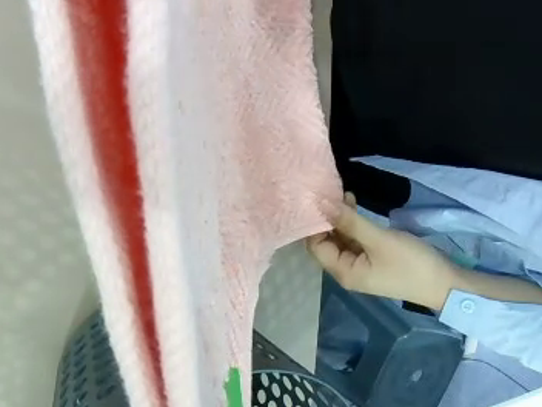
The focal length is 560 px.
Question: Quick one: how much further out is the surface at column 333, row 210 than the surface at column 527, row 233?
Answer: 12.6 centimeters

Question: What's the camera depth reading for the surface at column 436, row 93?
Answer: 43.5 centimeters

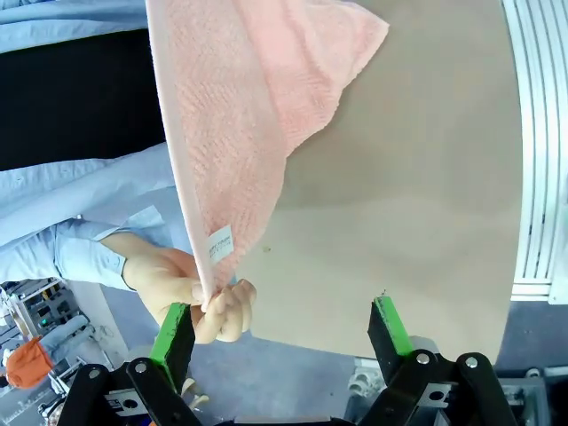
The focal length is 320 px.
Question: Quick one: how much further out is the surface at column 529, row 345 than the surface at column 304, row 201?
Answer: 66.3 centimeters

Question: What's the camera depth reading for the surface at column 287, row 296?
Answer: 69.8 centimeters

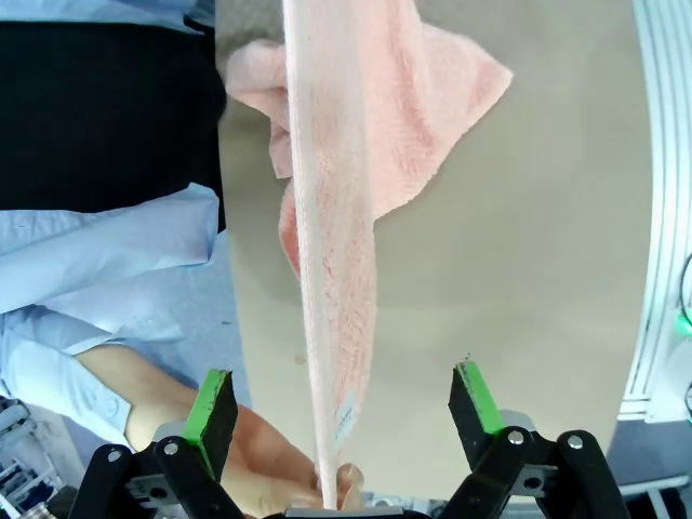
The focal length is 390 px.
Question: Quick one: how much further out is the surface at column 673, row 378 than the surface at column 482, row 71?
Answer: 13.0 centimeters

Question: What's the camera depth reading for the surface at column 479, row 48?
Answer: 40.6 centimeters

